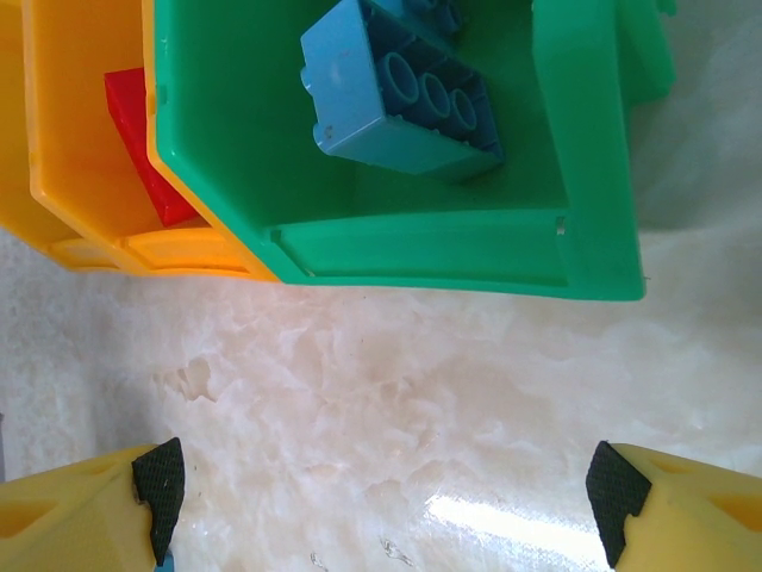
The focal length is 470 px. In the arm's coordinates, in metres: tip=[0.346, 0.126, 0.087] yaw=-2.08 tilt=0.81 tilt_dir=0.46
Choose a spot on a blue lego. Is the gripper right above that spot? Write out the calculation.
Blue lego: at (399, 95)
Spot straight below the gripper: (537, 394)
Offset right in the image ≈ -0.009 m
Offset up in the image ≈ 0.081 m
Image right, in the arm's axes = (cos(yaw), sin(yaw)) = (cos(-2.08), sin(-2.08)) = (-0.487, -0.873)
Image up, in the arm's axes = (-sin(yaw), cos(yaw)) = (0.873, -0.487)
Move = offset right · image right + offset up · image up = -0.009 · (-0.487, -0.873) + 0.081 · (0.873, -0.487) = (0.075, -0.032) m
Goal = tip + move = (0.346, 0.126) + (0.075, -0.032) = (0.421, 0.094) m
Distance to move = √(0.075² + (-0.032)²) = 0.082 m
Lined up (within 0.02 m)? 0.082 ≥ 0.02, so no
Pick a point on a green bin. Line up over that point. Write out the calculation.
Green bin: at (417, 257)
Spot straight below the gripper: (537, 394)
Offset right in the image ≈ -0.019 m
Offset up in the image ≈ 0.043 m
Image right, in the arm's axes = (cos(yaw), sin(yaw)) = (cos(-2.08), sin(-2.08)) = (-0.487, -0.873)
Image up, in the arm's axes = (-sin(yaw), cos(yaw)) = (0.873, -0.487)
Move = offset right · image right + offset up · image up = -0.019 · (-0.487, -0.873) + 0.043 · (0.873, -0.487) = (0.047, -0.004) m
Goal = tip + move = (0.346, 0.126) + (0.047, -0.004) = (0.393, 0.122) m
Distance to move = √(0.047² + (-0.004)²) = 0.047 m
Already lined up (within 0.02 m)? 0.047 ≥ 0.02, so no
